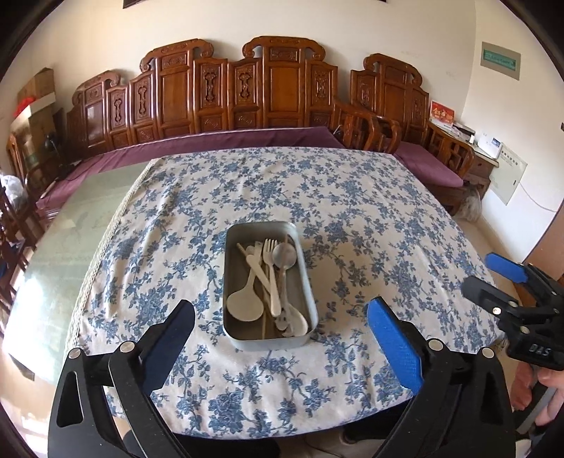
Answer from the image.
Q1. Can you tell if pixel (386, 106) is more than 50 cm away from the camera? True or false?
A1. true

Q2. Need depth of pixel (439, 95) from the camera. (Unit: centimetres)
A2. I'd say 114.3 cm.

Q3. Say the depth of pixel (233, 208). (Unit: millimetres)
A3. I'd estimate 488 mm.

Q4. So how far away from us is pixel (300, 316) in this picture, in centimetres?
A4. Approximately 30.1 cm.

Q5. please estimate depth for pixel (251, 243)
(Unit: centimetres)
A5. About 40.4 cm from the camera.

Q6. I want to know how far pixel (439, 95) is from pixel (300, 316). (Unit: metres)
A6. I'd say 2.039 m.

